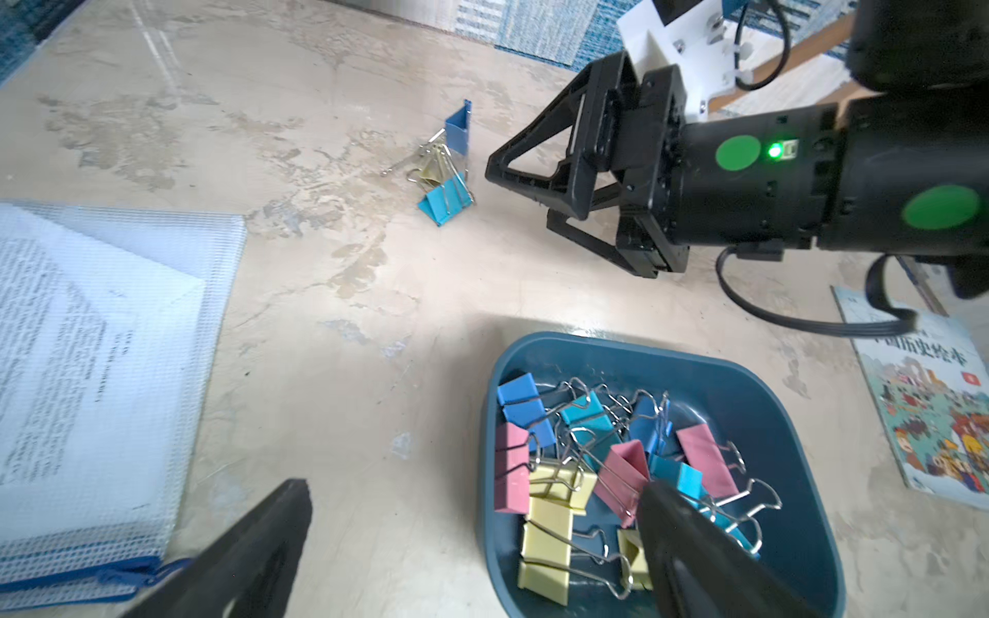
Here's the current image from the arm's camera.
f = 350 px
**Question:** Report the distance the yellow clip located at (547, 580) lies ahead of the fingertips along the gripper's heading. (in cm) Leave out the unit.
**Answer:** 5.5

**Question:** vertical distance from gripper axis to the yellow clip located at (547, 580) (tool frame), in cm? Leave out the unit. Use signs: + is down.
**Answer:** 15.4

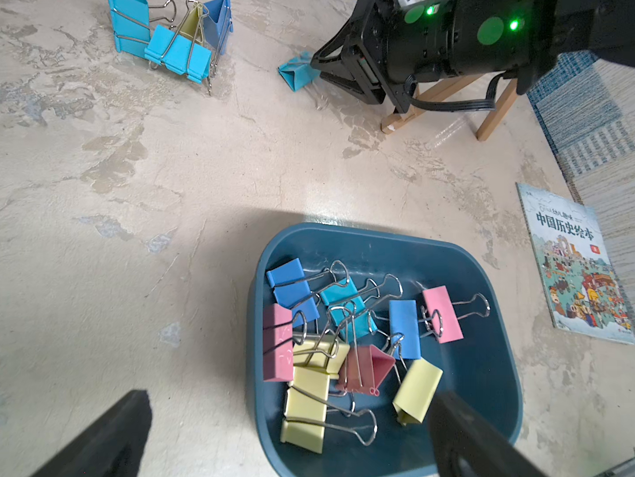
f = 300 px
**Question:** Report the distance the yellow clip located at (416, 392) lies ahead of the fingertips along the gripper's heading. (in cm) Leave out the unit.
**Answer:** 10.9

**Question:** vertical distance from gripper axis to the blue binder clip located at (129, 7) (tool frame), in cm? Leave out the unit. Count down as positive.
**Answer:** -13.8

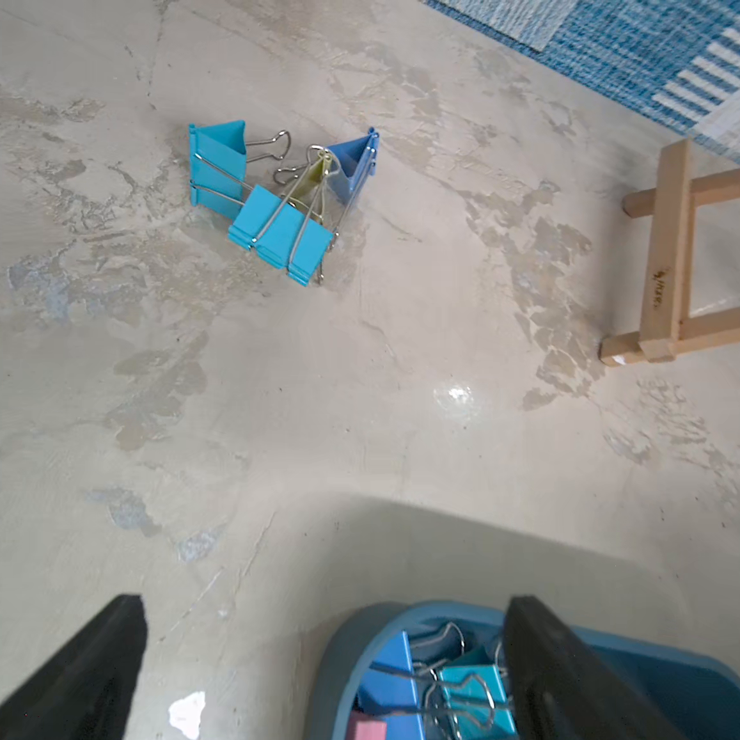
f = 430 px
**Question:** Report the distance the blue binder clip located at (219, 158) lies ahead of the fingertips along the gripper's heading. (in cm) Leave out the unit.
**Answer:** 19.4

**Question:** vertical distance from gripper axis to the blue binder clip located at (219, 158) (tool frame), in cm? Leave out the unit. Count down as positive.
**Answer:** -7.9

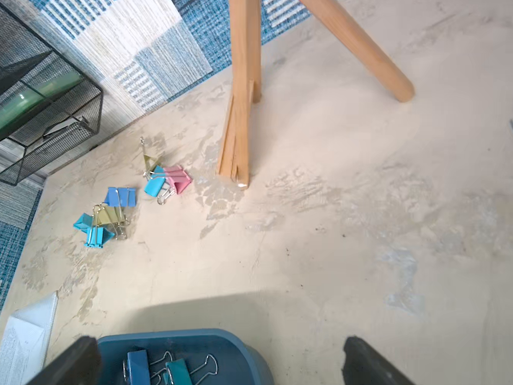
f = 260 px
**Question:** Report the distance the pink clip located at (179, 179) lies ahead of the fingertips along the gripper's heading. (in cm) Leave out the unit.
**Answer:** 34.7

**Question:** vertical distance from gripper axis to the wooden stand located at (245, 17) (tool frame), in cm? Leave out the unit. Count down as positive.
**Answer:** -12.3

